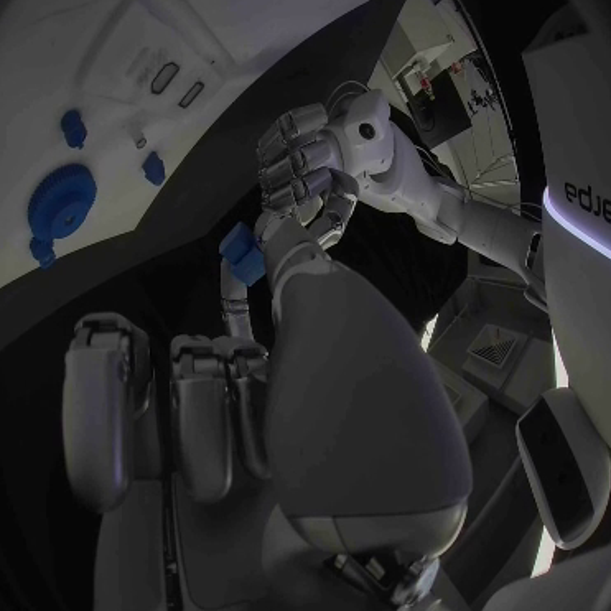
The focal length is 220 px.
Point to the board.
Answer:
[78,35]

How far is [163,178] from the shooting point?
7.11 inches

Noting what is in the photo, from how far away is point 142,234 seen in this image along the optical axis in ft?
0.985

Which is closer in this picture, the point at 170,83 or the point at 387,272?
the point at 170,83

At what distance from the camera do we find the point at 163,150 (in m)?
0.180

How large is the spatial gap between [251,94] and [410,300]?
1.333 meters

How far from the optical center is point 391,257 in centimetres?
123.1

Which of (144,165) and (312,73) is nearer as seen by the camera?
(144,165)

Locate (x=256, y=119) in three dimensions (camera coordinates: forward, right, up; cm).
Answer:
(27.8, -6.7, 21.9)

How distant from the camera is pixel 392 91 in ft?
3.874

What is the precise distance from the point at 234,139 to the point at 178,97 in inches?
6.85

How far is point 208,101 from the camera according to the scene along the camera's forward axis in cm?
15.9

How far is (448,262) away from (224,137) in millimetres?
1613

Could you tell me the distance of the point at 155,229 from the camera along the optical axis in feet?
1.088

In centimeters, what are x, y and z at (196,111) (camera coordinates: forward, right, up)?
(15.8, -9.5, 14.4)

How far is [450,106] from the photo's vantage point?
107.8 centimetres

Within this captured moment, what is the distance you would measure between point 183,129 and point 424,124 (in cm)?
178.9

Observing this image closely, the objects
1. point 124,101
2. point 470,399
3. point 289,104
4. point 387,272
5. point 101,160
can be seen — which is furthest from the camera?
point 470,399
